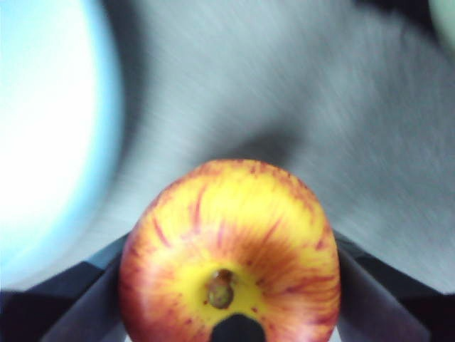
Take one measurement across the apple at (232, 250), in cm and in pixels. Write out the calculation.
Actual size ~ 6.2 cm
Edges: (123, 250), (337, 250)
Size in the image = 337 - 123 = 214 px
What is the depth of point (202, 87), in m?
0.160
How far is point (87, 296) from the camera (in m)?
0.082
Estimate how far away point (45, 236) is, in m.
0.154
